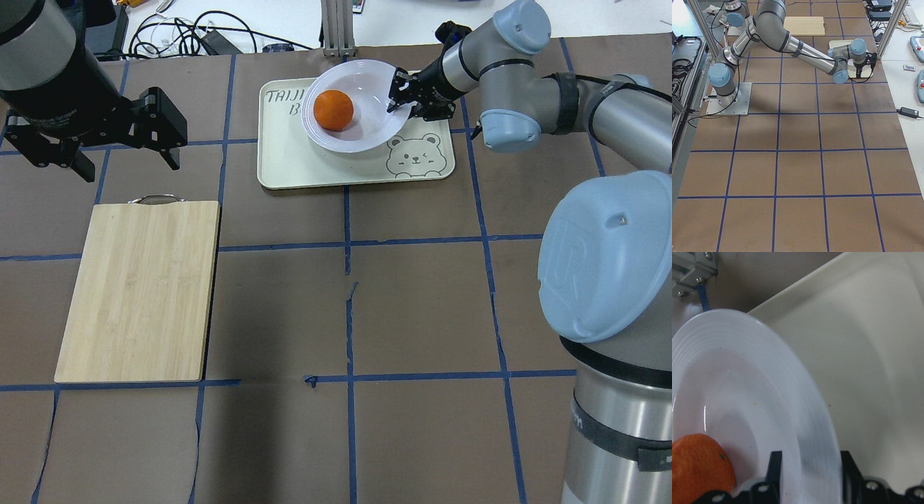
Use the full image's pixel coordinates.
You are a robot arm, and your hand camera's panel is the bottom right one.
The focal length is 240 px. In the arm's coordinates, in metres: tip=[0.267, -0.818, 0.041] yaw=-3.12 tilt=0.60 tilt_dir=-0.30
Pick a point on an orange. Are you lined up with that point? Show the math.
Orange: pixel (685, 469)
Spot straight below the gripper: (809, 465)
Offset right in the picture ~ -0.090 m
Offset up in the picture ~ -0.008 m
Picture right, in the arm's axes = (cos(yaw), sin(yaw)) = (cos(-3.12), sin(-3.12)) = (-1.000, -0.022)
Picture up, in the arm's axes = (-sin(yaw), cos(yaw)) = (0.022, -1.000)
Move = offset right * picture right + offset up * picture up = -0.090 * (-1.000, -0.022) + (-0.008) * (0.022, -1.000) = (0.090, 0.010) m
Target = tip + move = (0.267, -0.818) + (0.090, 0.010) = (0.357, -0.808) m
Length of the move = sqrt(0.090**2 + 0.010**2) = 0.091 m
Lined up (within 0.02 m)? 0.091 >= 0.02, so no
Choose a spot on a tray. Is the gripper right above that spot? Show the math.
Tray: pixel (884, 357)
Spot straight below the gripper: (809, 465)
Offset right in the picture ~ 0.045 m
Offset up in the picture ~ 0.071 m
Picture right, in the arm's axes = (cos(yaw), sin(yaw)) = (cos(-3.12), sin(-3.12)) = (-1.000, -0.022)
Picture up, in the arm's axes = (-sin(yaw), cos(yaw)) = (0.022, -1.000)
Move = offset right * picture right + offset up * picture up = 0.045 * (-1.000, -0.022) + 0.071 * (0.022, -1.000) = (-0.043, -0.072) m
Target = tip + move = (0.267, -0.818) + (-0.043, -0.072) = (0.224, -0.890) m
Length of the move = sqrt((-0.043)**2 + (-0.072)**2) = 0.084 m
Lined up (within 0.02 m)? 0.084 >= 0.02, so no
